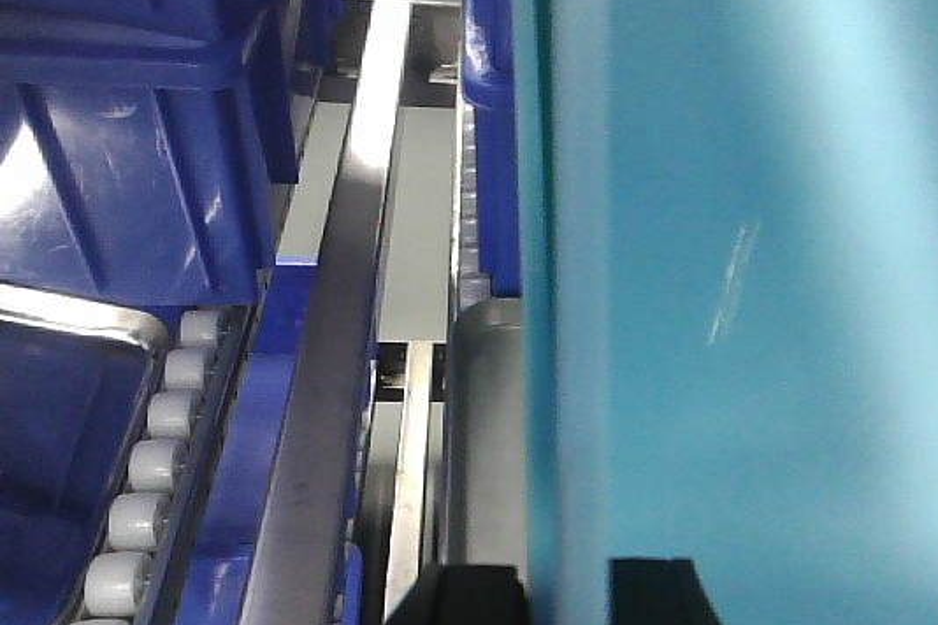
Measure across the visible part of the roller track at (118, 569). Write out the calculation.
Physical size ≈ 3.4 cm
Endpoints: (91, 560), (164, 584)
Apparent size = √((164 − 91)² + (584 − 560)²) = 77 px
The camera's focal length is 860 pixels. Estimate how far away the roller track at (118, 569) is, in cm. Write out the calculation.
Distance from the camera = focal length × physical size ÷ apparent size = 860 × 3.4 ÷ 77 = 38.0 cm
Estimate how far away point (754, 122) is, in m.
0.219
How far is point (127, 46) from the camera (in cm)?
41.0
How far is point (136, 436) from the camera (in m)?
0.477
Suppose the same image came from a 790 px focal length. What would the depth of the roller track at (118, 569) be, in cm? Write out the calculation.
Distance from the camera = focal length × physical size ÷ apparent size = 790 × 3.4 ÷ 77 = 34.9 cm
